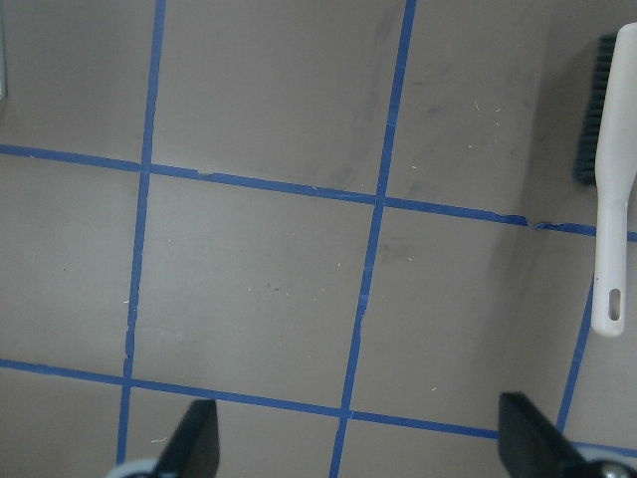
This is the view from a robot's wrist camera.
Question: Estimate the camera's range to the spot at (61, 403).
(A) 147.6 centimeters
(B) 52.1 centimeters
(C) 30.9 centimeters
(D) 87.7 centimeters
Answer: B

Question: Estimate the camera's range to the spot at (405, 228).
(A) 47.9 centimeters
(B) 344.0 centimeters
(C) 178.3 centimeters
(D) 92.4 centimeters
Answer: A

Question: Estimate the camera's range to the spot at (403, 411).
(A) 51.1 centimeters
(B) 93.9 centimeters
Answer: A

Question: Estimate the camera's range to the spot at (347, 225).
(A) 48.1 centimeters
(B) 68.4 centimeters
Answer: A

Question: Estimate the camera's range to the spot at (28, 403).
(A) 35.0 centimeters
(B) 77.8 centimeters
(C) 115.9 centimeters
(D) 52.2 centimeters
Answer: D

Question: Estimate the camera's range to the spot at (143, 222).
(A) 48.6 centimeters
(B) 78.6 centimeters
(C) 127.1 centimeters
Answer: A

